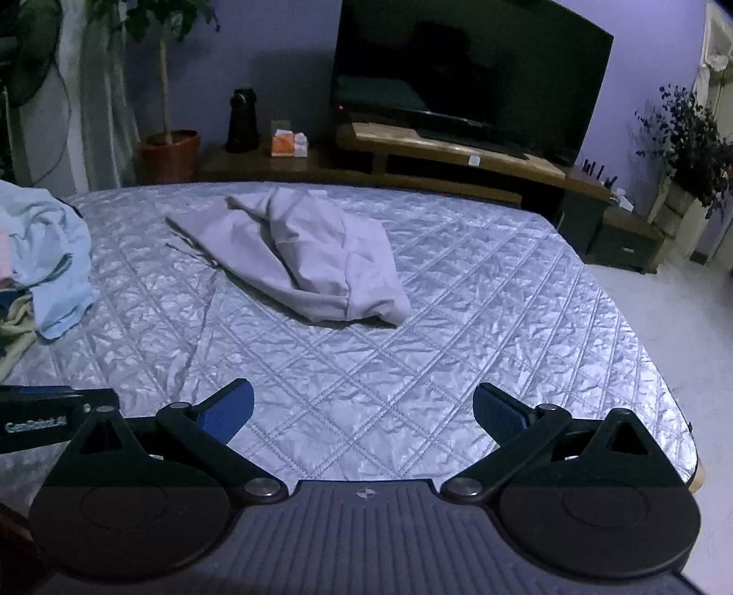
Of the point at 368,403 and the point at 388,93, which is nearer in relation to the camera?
the point at 368,403

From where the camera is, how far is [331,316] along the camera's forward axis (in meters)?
0.346

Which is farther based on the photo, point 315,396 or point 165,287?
point 165,287

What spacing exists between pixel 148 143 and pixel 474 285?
1.199 metres

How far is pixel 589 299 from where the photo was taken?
46.1cm

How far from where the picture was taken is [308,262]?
37.6 cm

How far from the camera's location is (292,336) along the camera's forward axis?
0.335m

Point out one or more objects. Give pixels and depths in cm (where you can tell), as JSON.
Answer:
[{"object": "orange tissue box", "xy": [289, 144], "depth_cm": 106.8}, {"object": "black speaker", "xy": [243, 121], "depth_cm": 104.3}, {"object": "potted plant", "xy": [170, 156], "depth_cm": 90.2}, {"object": "low wooden TV stand", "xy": [458, 151], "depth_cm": 99.7}, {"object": "dried-flower plant", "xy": [692, 142]}, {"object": "large dark TV", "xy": [467, 73], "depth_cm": 94.6}]

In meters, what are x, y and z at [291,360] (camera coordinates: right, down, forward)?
(-0.071, 0.047, 0.313)

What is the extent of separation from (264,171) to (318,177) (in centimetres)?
17.7

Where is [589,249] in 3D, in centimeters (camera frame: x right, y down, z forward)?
(103.2, -28.2, 132.9)

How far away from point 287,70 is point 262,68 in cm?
10.7

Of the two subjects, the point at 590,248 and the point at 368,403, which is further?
the point at 590,248

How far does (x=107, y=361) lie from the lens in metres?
0.273

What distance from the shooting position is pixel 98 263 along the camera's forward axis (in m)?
0.380

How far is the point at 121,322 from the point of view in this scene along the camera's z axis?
31.2 cm

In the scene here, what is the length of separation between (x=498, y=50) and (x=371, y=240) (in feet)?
3.346

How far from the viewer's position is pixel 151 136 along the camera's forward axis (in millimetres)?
949
